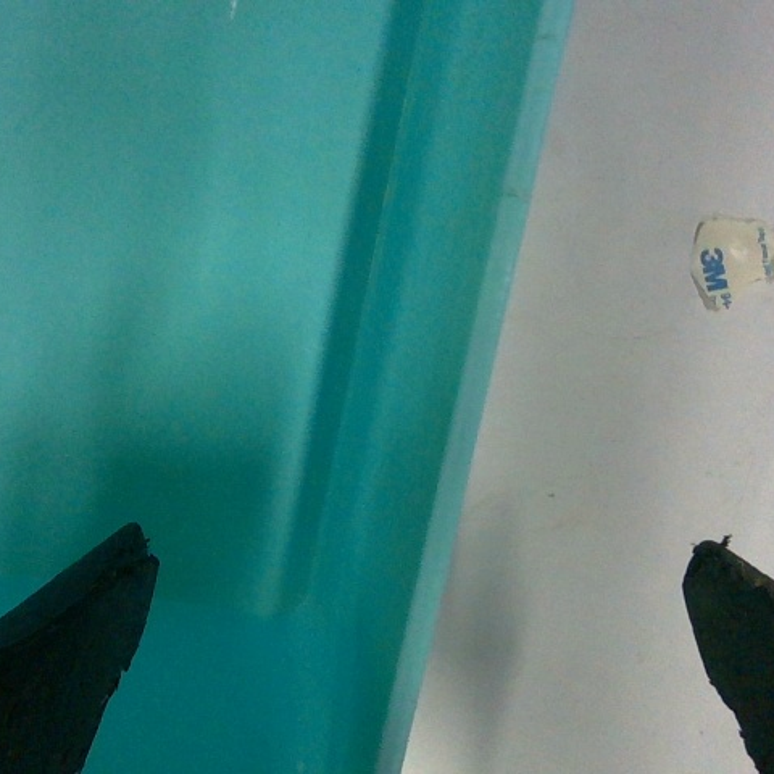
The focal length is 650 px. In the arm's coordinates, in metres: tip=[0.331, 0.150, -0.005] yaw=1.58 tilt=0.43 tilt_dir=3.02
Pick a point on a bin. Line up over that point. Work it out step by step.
Bin: at (123, 241)
Spot straight below the gripper: (420, 549)
Error right in the picture ≈ -0.070 m
Error up in the picture ≈ 0.059 m
Picture right, in the arm's axes = (cos(yaw), sin(yaw)) = (cos(1.58), sin(1.58)) = (-0.009, 1.000)
Picture up, in the arm's axes = (-sin(yaw), cos(yaw)) = (-1.000, -0.009)
Move = error right × picture right + error up × picture up = -0.070 × (-0.009, 1.000) + 0.059 × (-1.000, -0.009) = (-0.058, -0.071) m
Goal = tip + move = (0.331, 0.150) + (-0.058, -0.071) = (0.273, 0.079) m
Length of the move = √((-0.058)² + (-0.071)²) = 0.092 m
Already lined up (within 0.02 m)? 0.092 ≥ 0.02, so no
